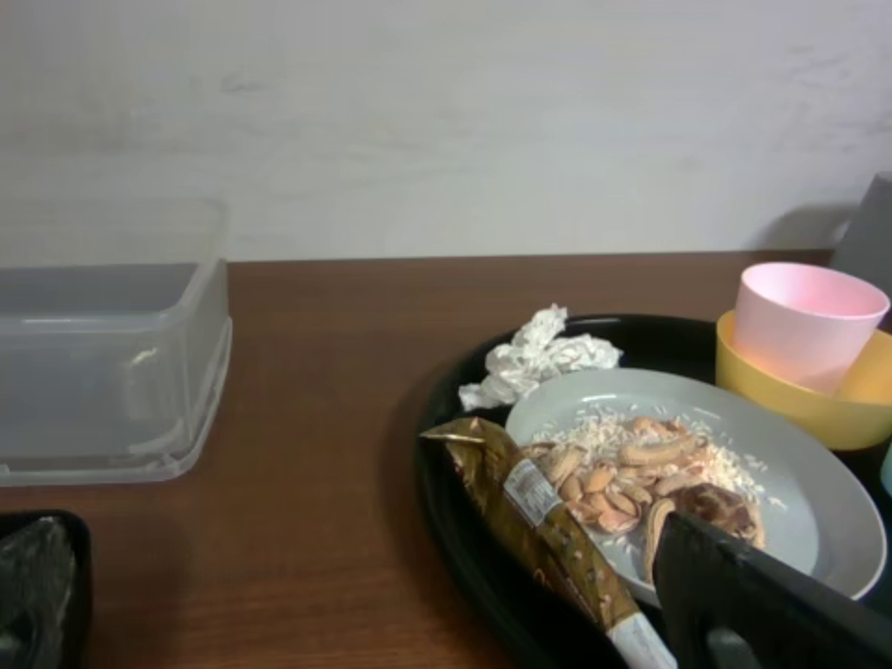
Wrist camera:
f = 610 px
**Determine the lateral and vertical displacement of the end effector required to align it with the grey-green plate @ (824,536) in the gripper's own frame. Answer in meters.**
right: 0.237 meters; down: 0.158 meters

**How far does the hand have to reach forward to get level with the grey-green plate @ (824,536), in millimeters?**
163 millimeters

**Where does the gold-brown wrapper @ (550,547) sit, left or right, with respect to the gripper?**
right

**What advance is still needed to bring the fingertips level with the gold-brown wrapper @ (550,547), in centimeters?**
13.5 centimeters

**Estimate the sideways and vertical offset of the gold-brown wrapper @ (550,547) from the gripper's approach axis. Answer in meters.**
right: 0.084 meters; down: 0.136 meters

